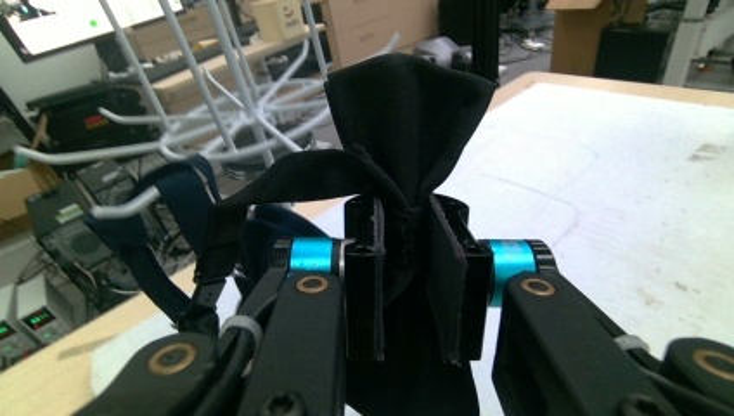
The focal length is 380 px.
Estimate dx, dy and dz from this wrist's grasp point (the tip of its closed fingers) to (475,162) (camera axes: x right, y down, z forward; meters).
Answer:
(0.139, -0.071, 0.406)

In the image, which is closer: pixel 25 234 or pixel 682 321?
pixel 682 321

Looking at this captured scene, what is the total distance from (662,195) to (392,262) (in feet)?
1.453

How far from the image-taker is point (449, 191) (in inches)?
18.57

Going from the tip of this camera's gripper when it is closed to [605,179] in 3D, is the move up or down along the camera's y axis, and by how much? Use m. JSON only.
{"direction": "up", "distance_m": 0.041}

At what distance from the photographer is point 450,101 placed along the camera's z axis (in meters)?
0.089

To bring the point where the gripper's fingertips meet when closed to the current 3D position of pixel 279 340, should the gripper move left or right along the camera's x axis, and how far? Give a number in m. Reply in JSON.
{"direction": "left", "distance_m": 0.022}

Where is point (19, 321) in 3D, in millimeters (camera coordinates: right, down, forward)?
(-1091, 356, 1173)

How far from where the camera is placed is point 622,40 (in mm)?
1855

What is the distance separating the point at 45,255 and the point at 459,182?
1.873 meters

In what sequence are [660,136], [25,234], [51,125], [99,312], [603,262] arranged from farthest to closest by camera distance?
[51,125] > [25,234] > [99,312] > [660,136] > [603,262]

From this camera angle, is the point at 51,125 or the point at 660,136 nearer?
the point at 660,136

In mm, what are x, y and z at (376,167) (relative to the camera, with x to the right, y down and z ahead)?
(2, -10, 88)

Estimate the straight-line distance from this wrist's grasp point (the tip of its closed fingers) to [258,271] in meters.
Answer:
0.111

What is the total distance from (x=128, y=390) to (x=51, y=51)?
162.7 centimetres

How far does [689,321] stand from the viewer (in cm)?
28.4

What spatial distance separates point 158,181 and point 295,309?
12.2cm

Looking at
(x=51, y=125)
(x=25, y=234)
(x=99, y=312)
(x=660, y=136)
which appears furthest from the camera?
(x=51, y=125)

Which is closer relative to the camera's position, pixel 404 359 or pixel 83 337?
pixel 404 359

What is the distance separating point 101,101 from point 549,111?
245.9 centimetres

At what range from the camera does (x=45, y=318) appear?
1.206 metres

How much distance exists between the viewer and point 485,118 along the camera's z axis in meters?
0.619

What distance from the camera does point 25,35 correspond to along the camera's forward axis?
45.59 inches

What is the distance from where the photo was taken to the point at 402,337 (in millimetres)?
86

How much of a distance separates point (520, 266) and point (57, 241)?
148.1cm

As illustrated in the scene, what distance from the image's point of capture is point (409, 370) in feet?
0.278

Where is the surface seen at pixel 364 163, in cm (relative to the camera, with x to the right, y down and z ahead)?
(-0.1, -1.0, 8.8)
